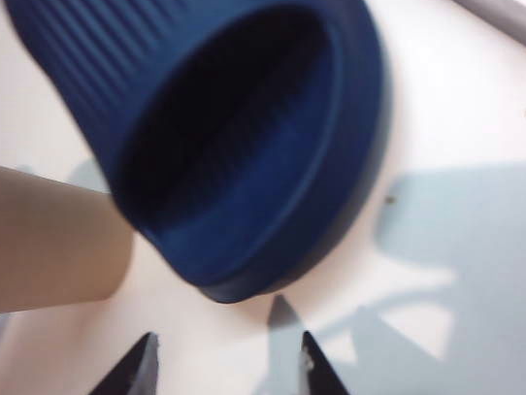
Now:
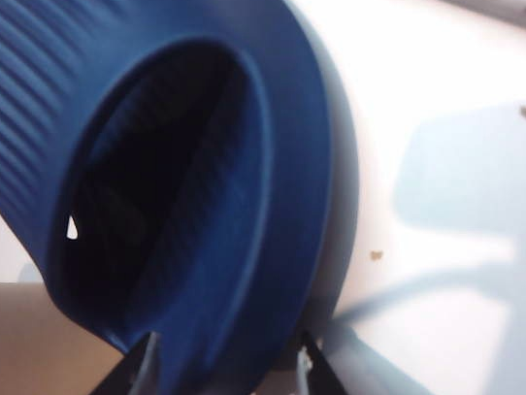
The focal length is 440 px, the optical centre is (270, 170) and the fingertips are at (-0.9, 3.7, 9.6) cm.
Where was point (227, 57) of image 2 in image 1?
[313, 24]
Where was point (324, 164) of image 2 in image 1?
[373, 125]
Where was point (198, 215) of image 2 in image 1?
[244, 146]
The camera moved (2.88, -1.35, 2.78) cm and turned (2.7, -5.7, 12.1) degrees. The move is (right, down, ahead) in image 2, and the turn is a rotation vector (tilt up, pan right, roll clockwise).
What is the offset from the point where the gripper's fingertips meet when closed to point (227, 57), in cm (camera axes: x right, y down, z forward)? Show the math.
Same point in image 1: (313, 24)
Lens distortion: small
Corrected for the turn = (313, 24) rotated by (-2.7, 5.7, -12.1) degrees = (327, 35)
Disparity in x = 327 - 227 = 100 px
Pixels from centre = 327 - 270 = 57 px
Depth = (focal length * move right - pixels from centre * move ahead) / disparity = (440 * 2.88 - 57 * 2.78) / 100 = (1267.2 - 158.46) / 100 = 1108.74 / 100 = 11.1 cm
Right of the camera = (x - centre x) * depth / focal length = (227 - 270) * 11.1 / 440 = -1.1 cm
Down from the camera = (y - centre y) * depth / focal length = (57 - 170) * 11.1 / 440 = -2.9 cm
From the fingertips = (right, down, depth) - fingertips = (-1.1, -2.9, 11.1) - (-0.9, 3.7, 9.6) = (-0.2, -6.6, 1.5) cm
Between the fingers? no
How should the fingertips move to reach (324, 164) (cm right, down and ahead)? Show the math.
Same point in image 1: (373, 125)
Lens distortion: small
Corrected for the turn = (373, 125) rotated by (-2.7, 5.7, -12.1) degrees = (410, 119)
Disparity in x = 410 - 324 = 86 px
Pixels from centre = 410 - 270 = 140 px
Depth = (focal length * move right - pixels from centre * move ahead) / disparity = (440 * 2.88 - 140 * 2.78) / 86 = (1267.2 - 389.2) / 86 = 878 / 86 = 10.2 cm
Right of the camera = (x - centre x) * depth / focal length = (324 - 270) * 10.2 / 440 = 1.3 cm
Down from the camera = (y - centre y) * depth / focal length = (164 - 170) * 10.2 / 440 = -0.1 cm
From the fingertips = (right, down, depth) - fingertips = (1.3, -0.1, 10.2) - (-0.9, 3.7, 9.6) = (2.2, -3.8, 0.6) cm
Between the fingers? no
